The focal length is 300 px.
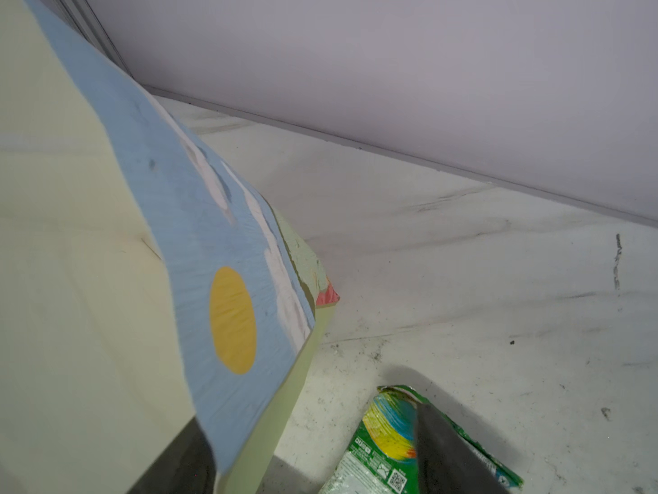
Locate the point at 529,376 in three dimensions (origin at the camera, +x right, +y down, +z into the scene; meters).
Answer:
(0.201, 0.122, 0.318)

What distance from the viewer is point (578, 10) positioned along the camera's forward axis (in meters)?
0.277

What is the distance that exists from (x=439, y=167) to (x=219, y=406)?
43.2 centimetres

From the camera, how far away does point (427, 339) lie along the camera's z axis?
339 millimetres

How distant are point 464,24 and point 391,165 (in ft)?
0.570

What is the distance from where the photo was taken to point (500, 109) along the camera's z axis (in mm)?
370

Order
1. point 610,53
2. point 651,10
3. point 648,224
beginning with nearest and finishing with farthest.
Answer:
point 651,10 < point 610,53 < point 648,224

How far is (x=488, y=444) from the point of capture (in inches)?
11.54

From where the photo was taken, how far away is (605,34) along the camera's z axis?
28.2 cm

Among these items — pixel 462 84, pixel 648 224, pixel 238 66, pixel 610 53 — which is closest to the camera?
pixel 610 53

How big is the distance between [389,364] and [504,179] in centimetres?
29.6

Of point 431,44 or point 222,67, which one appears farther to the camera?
point 222,67

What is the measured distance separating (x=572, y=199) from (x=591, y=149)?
68mm

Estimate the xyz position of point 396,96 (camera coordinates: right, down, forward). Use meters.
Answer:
(0.088, -0.187, 0.410)

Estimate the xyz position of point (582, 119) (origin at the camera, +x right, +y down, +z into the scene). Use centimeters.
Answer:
(27.3, -12.9, 34.5)

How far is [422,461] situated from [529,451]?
11.04 inches

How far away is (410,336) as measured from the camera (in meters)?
0.341

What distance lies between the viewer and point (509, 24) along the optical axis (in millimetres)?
302

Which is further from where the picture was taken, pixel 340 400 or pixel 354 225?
pixel 354 225

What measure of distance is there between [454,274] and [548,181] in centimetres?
18.8

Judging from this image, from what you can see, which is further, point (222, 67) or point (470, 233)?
point (222, 67)

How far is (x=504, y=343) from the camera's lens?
1.095ft

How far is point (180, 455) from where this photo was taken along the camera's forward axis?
71mm
